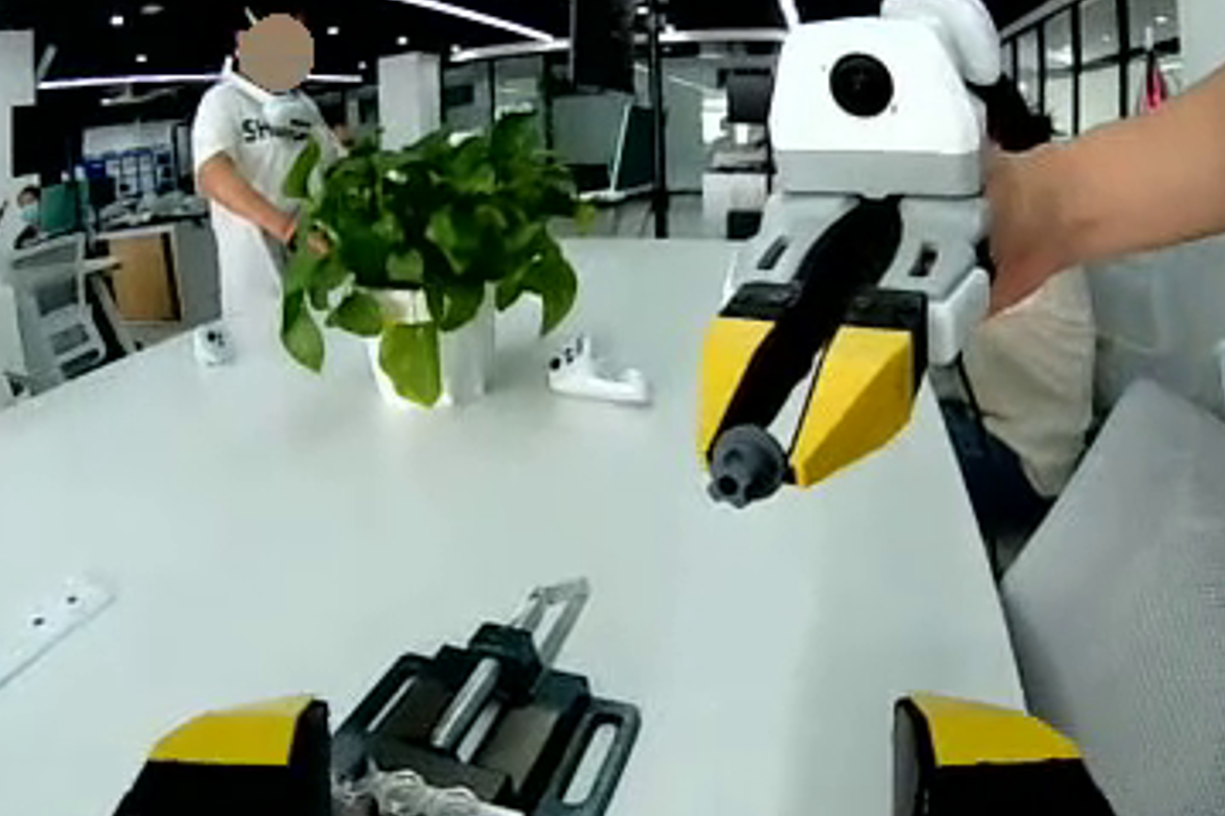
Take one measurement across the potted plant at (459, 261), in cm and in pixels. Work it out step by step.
Physical size: about 29.4 cm
Edges: (291, 261), (568, 261)
Apparent size = 568 - 291 = 277 px
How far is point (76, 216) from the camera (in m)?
2.98
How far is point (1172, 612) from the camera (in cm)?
25.1
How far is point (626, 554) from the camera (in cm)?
48.3
